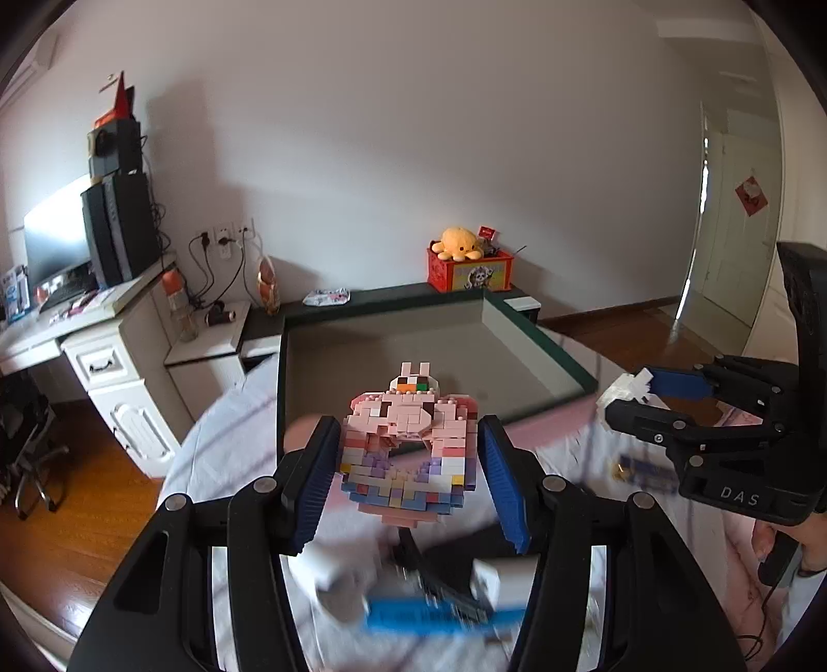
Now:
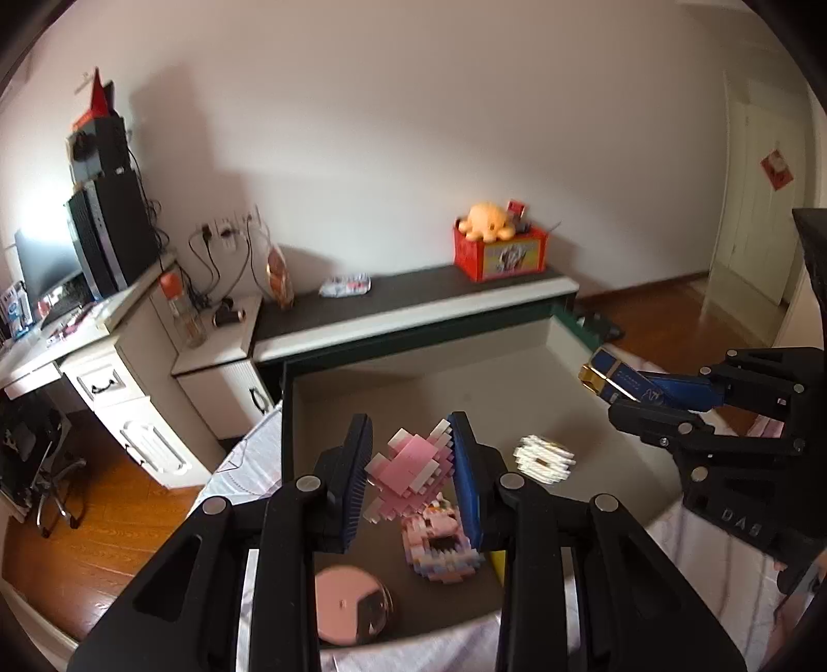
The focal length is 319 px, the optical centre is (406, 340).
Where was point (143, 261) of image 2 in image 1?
[146, 258]
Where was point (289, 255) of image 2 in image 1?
[278, 266]
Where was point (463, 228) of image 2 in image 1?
[436, 249]
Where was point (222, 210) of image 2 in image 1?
[221, 219]
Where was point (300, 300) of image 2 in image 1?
[286, 307]
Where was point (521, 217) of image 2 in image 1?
[490, 242]
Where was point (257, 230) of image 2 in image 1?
[251, 241]
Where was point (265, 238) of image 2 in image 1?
[258, 249]
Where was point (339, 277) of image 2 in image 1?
[322, 290]
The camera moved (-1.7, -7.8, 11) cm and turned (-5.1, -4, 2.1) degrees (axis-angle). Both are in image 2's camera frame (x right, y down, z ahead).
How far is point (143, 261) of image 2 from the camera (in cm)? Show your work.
Match in image 1: (146, 258)
Lens distortion: too large to triangulate
Depth: about 76.7 cm
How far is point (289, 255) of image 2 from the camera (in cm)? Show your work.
Match in image 1: (278, 266)
Lens distortion: too large to triangulate
Depth: about 111.6 cm
